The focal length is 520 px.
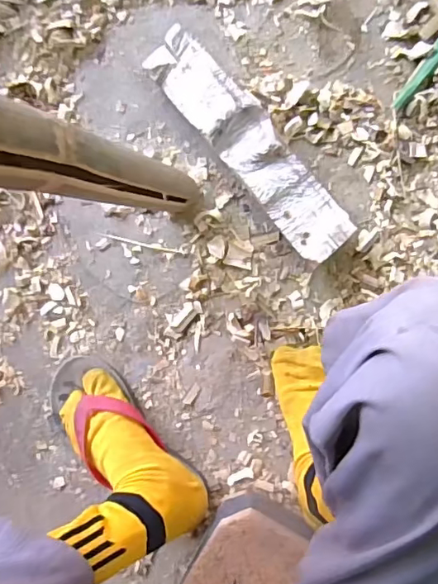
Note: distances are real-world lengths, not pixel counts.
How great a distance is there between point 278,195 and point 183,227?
0.409ft

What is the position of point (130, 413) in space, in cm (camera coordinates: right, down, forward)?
(-9.8, 14.0, 60.8)

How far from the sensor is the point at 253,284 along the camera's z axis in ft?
2.048

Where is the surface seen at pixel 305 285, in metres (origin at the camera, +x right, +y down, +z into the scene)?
(0.105, -0.007, 0.620)

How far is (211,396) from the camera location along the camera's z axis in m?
0.633

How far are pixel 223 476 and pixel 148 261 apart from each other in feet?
0.901

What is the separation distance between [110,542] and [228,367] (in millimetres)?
229

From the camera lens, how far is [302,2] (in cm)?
62.5

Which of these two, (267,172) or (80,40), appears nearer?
(267,172)

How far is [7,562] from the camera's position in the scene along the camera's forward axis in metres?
0.429

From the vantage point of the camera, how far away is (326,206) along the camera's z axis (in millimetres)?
584

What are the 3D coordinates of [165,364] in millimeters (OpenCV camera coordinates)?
(-62, 89, 644)

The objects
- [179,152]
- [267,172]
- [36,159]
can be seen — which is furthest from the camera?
[179,152]

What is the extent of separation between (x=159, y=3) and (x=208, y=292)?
0.345 m

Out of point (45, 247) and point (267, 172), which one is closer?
point (267, 172)

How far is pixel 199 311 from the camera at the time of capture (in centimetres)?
63.2

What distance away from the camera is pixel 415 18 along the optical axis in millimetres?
607

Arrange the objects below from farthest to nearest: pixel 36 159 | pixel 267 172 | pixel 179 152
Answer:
pixel 179 152 > pixel 267 172 > pixel 36 159

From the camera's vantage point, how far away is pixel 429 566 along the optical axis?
0.738ft

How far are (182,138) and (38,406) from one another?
1.211ft

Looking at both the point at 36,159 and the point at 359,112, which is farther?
the point at 359,112

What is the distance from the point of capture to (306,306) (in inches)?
24.35

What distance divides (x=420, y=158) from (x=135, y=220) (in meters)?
0.348
